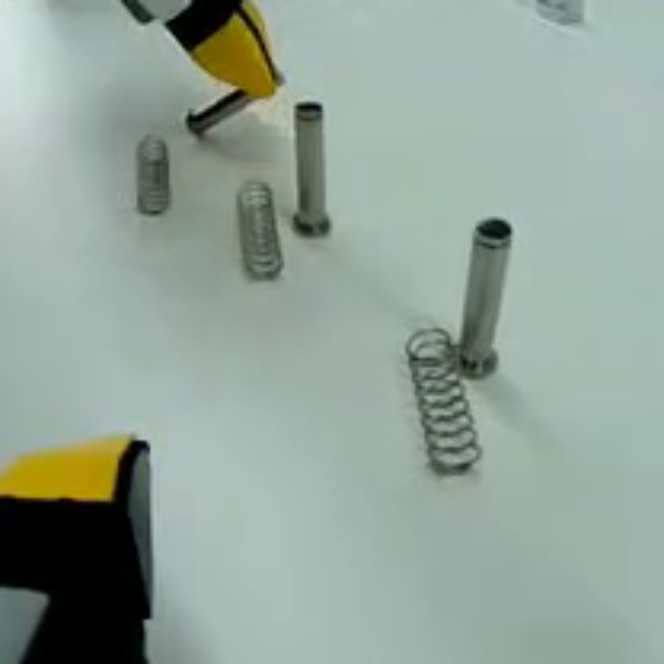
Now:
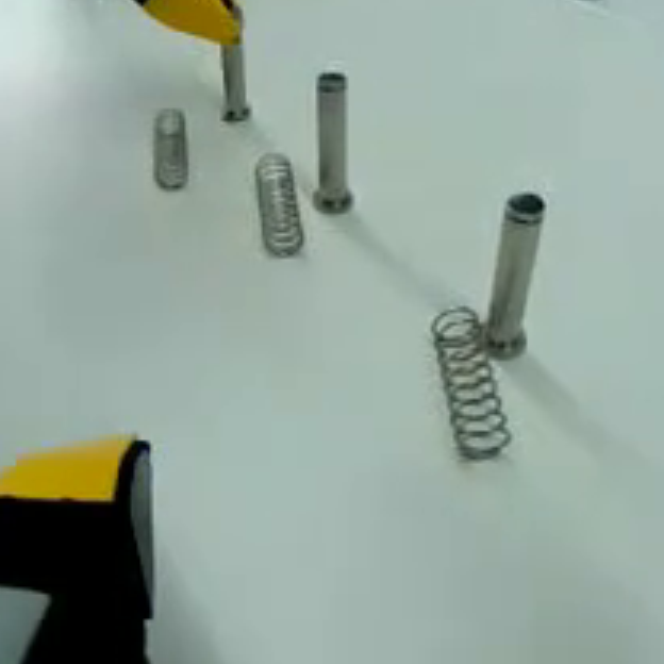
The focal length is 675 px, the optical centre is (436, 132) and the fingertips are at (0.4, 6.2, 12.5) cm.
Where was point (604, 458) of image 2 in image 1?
[576, 472]
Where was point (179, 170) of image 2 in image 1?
[161, 196]
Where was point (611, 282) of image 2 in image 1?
[582, 302]
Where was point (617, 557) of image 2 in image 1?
[594, 569]
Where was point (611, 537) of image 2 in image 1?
[584, 549]
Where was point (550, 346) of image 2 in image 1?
[520, 366]
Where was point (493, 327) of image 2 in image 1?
[465, 347]
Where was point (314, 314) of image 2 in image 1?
[293, 334]
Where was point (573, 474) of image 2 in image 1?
[547, 488]
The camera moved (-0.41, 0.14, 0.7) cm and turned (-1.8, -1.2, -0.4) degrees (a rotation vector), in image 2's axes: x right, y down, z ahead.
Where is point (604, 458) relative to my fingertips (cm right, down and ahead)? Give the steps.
Same point in image 1: (576, 472)
Lens distortion: too large to triangulate
Estimated depth ≈ 17.7 cm
Right of the camera ≈ 4.9 cm
Down from the camera ≈ 9.6 cm
From the fingertips = (right, down, depth) - fingertips = (4.9, 9.6, 17.7) - (0.4, 6.2, 12.5) = (4.5, 3.4, 5.2) cm
Is that point where the fingertips would close? no
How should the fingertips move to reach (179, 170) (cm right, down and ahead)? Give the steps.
Same point in image 1: (161, 196)
Lens distortion: too large to triangulate
Estimated depth ≈ 28.6 cm
Right of the camera ≈ -11.5 cm
Down from the camera ≈ 1.7 cm
From the fingertips = (right, down, depth) - fingertips = (-11.5, 1.7, 28.6) - (0.4, 6.2, 12.5) = (-11.9, -4.5, 16.1) cm
Is that point where the fingertips would close? no
